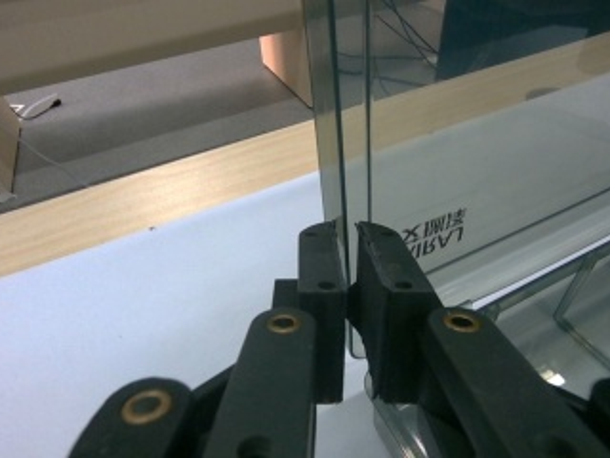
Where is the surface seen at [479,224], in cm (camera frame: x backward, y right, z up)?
(-17.5, 7.4, 0.2)

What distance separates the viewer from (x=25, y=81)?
1.18 m

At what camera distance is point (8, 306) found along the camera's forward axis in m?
0.21

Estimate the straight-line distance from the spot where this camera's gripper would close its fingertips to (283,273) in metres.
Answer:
0.10

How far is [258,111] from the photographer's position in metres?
1.65

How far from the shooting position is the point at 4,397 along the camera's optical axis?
172 millimetres

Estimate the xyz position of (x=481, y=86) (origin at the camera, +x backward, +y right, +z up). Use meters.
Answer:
(-0.126, 0.054, 0.044)

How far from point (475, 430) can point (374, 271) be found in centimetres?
3.7

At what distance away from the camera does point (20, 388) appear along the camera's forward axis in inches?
6.88

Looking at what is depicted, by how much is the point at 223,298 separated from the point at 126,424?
151 millimetres

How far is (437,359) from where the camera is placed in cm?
6.6

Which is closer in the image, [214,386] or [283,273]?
[214,386]

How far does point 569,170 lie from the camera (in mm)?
184

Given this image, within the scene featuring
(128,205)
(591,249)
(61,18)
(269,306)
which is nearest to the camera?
(591,249)

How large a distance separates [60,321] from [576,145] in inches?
9.86

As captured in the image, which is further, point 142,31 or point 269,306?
point 142,31

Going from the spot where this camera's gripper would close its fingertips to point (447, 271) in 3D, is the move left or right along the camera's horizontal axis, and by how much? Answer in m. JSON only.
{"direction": "right", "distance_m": 0.050}

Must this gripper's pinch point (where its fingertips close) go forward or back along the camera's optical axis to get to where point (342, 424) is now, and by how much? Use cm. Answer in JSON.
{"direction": "forward", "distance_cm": 4.2}

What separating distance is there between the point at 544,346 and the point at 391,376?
12.4 centimetres

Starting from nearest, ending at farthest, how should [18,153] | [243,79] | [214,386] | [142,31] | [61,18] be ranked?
[214,386] < [61,18] < [142,31] < [18,153] < [243,79]

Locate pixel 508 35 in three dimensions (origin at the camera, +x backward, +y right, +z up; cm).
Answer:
(-11.7, 5.9, 5.6)

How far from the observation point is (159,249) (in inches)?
9.06

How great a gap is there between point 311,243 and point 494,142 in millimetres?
93

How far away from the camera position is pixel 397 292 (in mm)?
76

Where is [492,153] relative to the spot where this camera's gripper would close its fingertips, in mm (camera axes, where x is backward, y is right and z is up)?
(-44, 61, 36)

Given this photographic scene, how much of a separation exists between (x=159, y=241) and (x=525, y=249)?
0.632 feet

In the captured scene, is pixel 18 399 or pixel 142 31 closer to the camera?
pixel 18 399
